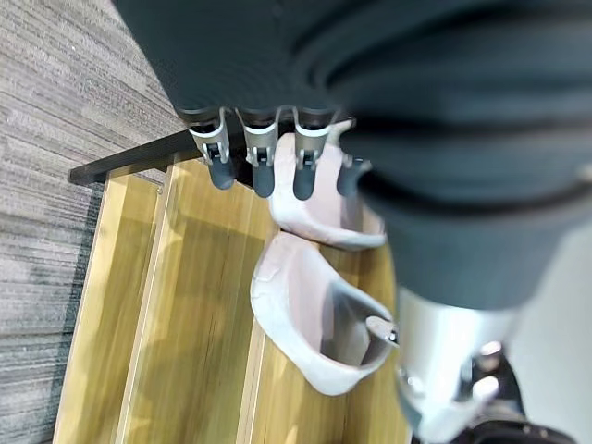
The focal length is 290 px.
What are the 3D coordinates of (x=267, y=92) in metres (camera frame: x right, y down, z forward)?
(-0.008, -0.036, 0.069)

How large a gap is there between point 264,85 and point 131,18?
0.090ft

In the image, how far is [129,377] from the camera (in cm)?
31.5

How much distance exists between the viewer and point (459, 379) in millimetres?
103

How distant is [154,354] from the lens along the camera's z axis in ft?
1.074

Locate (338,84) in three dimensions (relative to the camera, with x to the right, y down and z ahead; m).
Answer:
(0.007, -0.031, 0.057)

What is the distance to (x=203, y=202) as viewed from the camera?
0.368 m

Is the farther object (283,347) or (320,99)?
(283,347)

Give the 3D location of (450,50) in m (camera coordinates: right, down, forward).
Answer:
(0.022, -0.028, 0.042)

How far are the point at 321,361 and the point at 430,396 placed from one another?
0.404 ft

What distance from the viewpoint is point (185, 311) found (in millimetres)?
356

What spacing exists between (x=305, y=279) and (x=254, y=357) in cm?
7.6

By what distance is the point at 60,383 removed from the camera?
1.536ft

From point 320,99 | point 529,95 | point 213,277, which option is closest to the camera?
point 529,95

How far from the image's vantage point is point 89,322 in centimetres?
42.1

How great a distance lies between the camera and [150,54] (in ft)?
0.201

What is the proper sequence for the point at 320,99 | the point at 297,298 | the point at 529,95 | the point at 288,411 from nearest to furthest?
the point at 529,95 < the point at 320,99 < the point at 297,298 < the point at 288,411

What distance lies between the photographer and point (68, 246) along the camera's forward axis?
18.48 inches

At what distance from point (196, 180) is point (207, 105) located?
0.991ft

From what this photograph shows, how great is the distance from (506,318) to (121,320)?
512 millimetres

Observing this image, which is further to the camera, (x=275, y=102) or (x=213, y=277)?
(x=213, y=277)

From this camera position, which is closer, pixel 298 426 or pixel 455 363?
pixel 455 363
